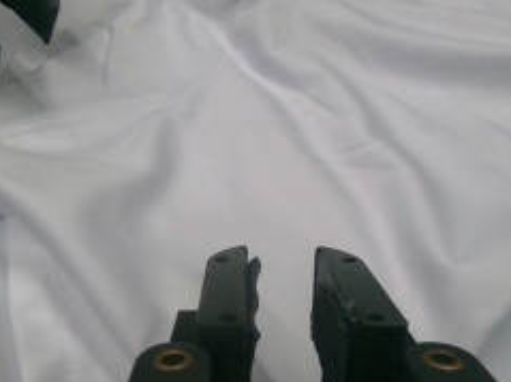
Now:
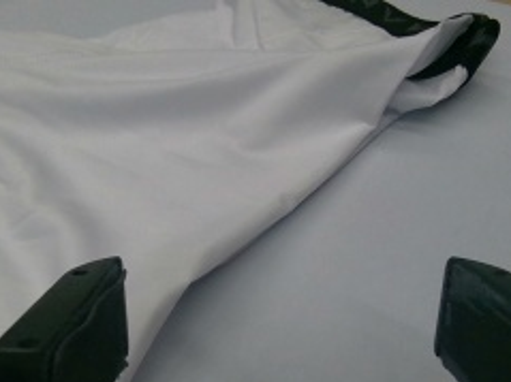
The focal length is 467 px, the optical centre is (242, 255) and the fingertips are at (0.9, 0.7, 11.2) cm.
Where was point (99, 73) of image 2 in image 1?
[426, 22]
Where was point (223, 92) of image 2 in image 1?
out of view
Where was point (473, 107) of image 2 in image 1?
out of view
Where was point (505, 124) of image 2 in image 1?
out of view
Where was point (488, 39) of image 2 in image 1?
out of view
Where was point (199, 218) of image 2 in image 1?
out of view
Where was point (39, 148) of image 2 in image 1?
[354, 82]
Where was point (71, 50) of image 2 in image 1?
out of view
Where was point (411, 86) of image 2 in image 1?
out of view
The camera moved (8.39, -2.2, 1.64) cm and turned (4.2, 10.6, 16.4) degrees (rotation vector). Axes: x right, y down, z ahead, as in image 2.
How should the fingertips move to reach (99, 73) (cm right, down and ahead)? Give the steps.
Same point in image 1: (426, 22)
Lens distortion: small
Without the rotation = (426, 22) rotated by (-4.2, -10.6, -16.4) degrees = (267, 44)
Disparity in x = 267 − 99 = 168 px
Pixels from centre = 267 − 242 = 25 px
Depth = (focal length × move right − pixels from centre × move ahead) / disparity = (467 × 8.39 − 25 × 1.64) / 168 = (3918.13 − 41) / 168 = 3877.13 / 168 = 23.1 cm
Right of the camera = (x − centre x) × depth / focal length = (99 − 242) × 23.1 / 467 = -7.1 cm
Down from the camera = (y − centre y) × depth / focal length = (73 − 255) × 23.1 / 467 = -9.0 cm
From the fingertips = (right, down, depth) − fingertips = (-7.1, -9.0, 23.1) − (0.9, 0.7, 11.2) = (-8.0, -9.7, 11.9) cm
Between the fingers? no
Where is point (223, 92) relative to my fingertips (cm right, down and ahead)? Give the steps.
Same point in image 1: out of view, so can't triangulate
Estimated depth ≈ 21.5 cm
Right of the camera = (x − centre x) × depth / focal length = (223 − 242) × 21.5 / 467 = -0.9 cm
Down from the camera = (y − centre y) × depth / focal length = (92 − 255) × 21.5 / 467 = -7.5 cm
From the fingertips = (right, down, depth) − fingertips = (-0.9, -7.5, 21.5) − (0.9, 0.7, 11.2) = (-1.8, -8.2, 10.3) cm
Between the fingers? no
